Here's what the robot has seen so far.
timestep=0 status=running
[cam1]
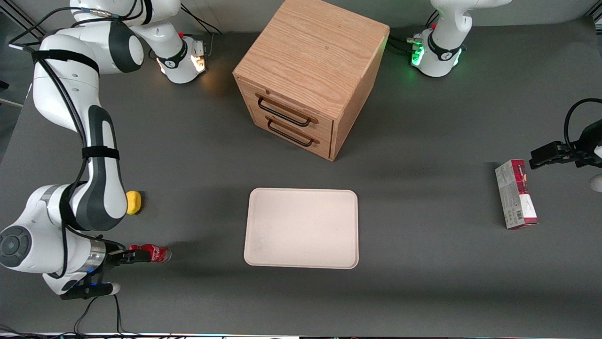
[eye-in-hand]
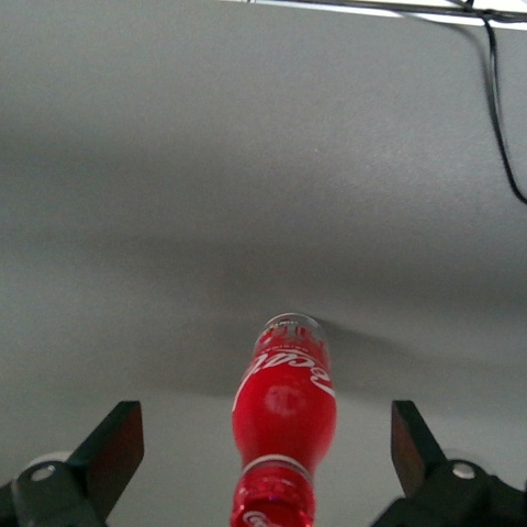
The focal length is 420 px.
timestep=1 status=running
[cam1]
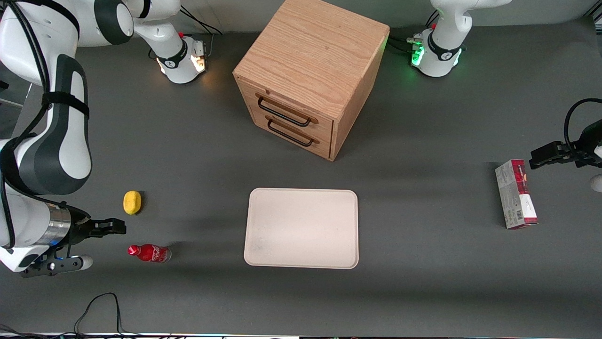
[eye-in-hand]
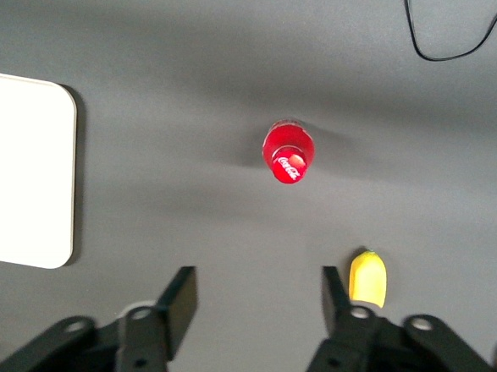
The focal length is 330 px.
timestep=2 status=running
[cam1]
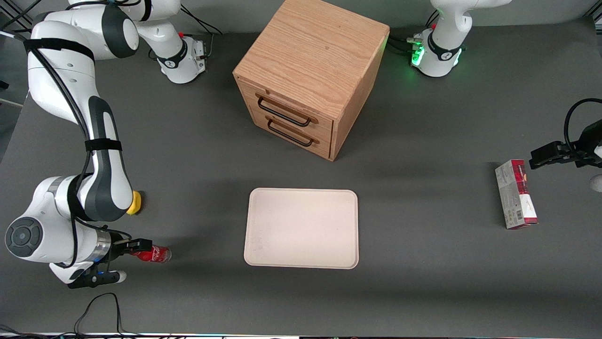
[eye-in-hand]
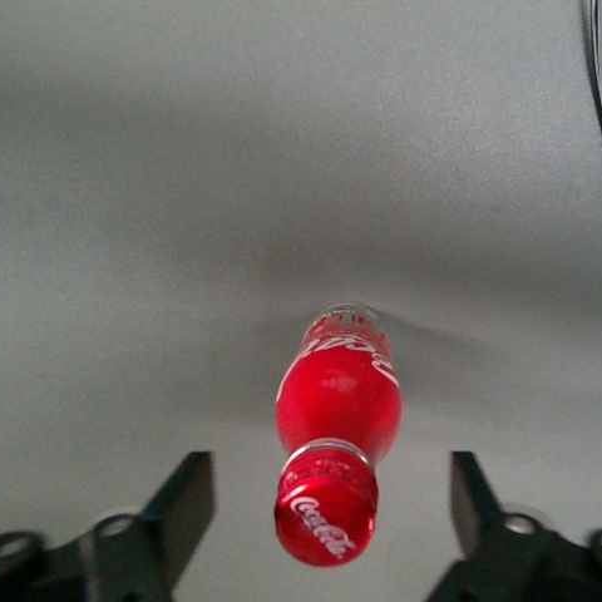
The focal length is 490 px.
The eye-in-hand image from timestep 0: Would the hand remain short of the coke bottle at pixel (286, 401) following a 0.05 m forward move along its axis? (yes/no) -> No.
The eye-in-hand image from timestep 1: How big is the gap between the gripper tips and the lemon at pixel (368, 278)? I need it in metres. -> 0.303 m.
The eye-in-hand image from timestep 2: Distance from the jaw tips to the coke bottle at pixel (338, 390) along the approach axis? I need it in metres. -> 0.015 m.
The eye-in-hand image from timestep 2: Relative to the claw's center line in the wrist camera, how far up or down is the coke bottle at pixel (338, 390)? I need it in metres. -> Up 0.021 m.
